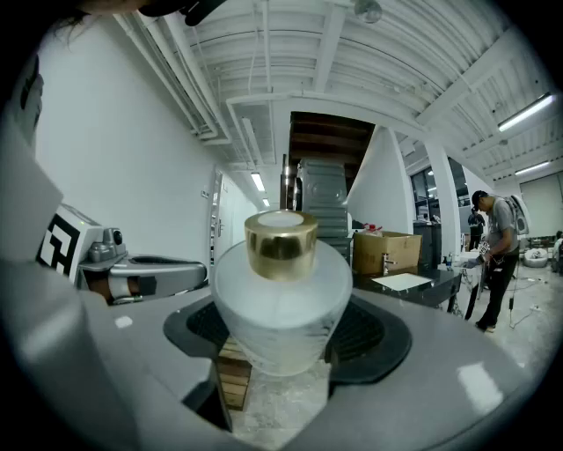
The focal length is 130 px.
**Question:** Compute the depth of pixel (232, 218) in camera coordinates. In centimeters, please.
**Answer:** 312.5

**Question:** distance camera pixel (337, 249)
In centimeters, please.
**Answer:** 122.6

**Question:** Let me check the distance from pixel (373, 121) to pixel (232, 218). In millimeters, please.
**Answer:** 3270

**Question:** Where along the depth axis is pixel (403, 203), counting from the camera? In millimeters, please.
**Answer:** 1255

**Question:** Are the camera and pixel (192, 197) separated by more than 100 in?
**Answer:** no

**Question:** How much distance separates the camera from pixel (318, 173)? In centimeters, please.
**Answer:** 126.9

